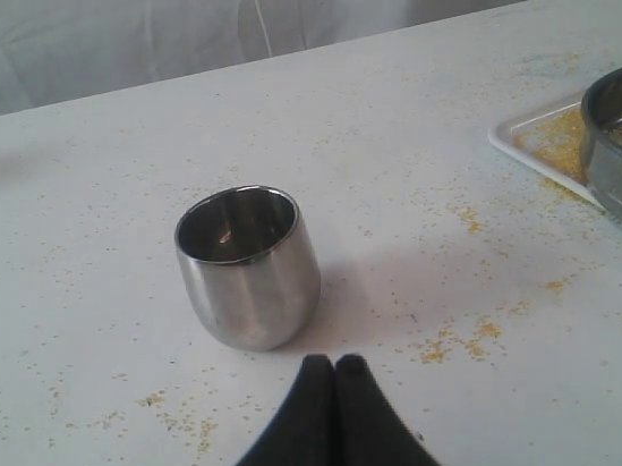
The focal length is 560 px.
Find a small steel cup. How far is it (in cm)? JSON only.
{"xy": [250, 272], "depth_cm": 27.1}
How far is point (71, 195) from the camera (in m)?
0.49
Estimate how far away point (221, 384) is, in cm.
30.6
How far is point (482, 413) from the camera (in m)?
0.27
